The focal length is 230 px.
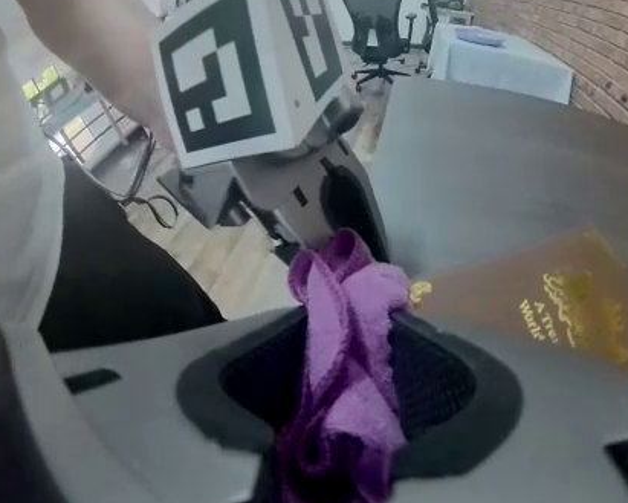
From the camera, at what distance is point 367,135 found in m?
1.464

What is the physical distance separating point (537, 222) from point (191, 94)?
32.3 centimetres

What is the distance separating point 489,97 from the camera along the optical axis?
1.039 feet

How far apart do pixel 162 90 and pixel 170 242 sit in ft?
4.425

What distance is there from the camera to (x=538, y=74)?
48.2 centimetres

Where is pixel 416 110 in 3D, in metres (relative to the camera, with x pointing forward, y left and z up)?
(0.318, -0.173, 0.235)

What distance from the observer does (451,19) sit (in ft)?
5.081

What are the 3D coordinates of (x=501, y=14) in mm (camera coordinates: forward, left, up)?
(815, -1453, 1782)

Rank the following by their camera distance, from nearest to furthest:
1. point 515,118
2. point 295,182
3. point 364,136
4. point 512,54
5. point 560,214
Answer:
point 295,182 → point 560,214 → point 515,118 → point 512,54 → point 364,136

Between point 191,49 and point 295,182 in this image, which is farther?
point 295,182

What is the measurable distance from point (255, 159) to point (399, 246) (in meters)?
0.155

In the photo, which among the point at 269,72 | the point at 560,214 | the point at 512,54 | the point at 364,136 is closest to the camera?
the point at 269,72

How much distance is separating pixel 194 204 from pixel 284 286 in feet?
2.938

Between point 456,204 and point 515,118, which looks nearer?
point 456,204

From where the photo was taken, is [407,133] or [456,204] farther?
[407,133]

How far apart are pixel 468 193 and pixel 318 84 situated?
22.1cm

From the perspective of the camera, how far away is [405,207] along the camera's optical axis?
9.01 inches

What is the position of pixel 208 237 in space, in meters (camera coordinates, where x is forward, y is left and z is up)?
(1.202, 0.557, 0.057)

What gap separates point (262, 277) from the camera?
104.1 cm

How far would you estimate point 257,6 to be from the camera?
2.07 inches

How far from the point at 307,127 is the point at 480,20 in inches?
118.10

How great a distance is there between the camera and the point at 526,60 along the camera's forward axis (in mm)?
469

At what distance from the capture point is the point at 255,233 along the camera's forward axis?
116.6cm
